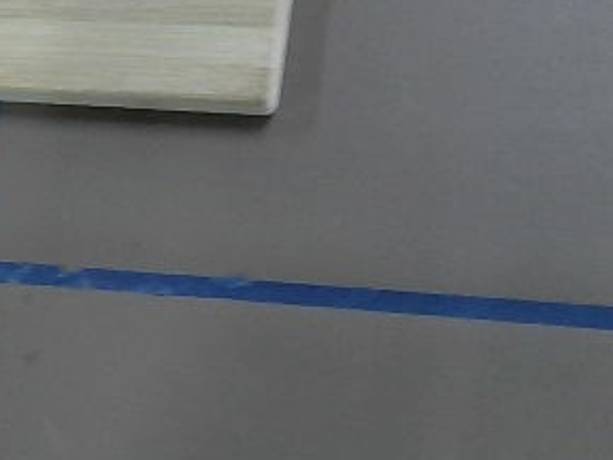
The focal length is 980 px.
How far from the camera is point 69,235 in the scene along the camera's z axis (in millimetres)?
457

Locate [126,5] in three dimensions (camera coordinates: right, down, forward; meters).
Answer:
(-0.084, -0.105, 0.461)

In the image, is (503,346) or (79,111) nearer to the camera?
(503,346)

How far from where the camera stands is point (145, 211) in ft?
1.49

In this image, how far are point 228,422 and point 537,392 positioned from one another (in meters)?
0.13

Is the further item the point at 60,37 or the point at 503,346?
the point at 60,37

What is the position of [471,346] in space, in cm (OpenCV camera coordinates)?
(7.0, 4.9, 41.9)

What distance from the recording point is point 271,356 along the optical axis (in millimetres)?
431

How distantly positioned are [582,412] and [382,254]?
106 mm

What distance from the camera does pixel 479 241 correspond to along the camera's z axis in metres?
0.43

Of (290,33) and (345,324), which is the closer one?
(345,324)

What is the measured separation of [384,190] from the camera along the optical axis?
440 millimetres

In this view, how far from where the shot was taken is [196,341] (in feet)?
1.43

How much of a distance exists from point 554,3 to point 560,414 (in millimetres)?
183

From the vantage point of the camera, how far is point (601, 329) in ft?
1.35

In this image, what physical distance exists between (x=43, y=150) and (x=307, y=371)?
6.55 inches

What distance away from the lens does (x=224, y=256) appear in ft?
1.46

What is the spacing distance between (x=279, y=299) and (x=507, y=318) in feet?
0.33

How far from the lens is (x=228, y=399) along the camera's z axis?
429 millimetres

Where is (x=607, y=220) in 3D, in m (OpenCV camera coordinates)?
(0.128, -0.004, 0.423)

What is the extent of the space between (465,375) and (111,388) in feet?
0.51
